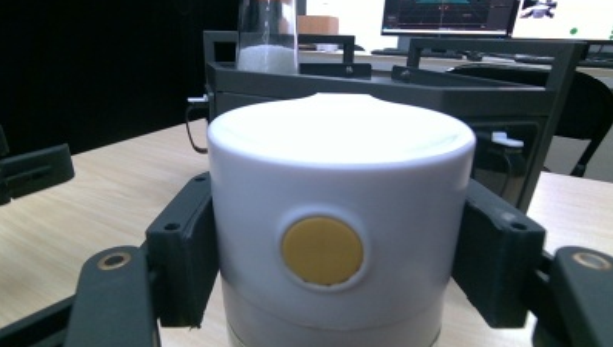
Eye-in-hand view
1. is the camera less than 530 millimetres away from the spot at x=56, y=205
Yes
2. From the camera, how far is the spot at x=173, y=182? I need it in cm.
About 47.8 centimetres
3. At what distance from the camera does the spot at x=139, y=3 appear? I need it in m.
About 1.482 metres
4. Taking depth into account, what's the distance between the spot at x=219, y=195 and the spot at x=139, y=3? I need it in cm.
About 176.6 centimetres
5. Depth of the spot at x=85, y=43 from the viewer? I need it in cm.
About 132.5 centimetres
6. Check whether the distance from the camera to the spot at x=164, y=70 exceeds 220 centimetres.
No
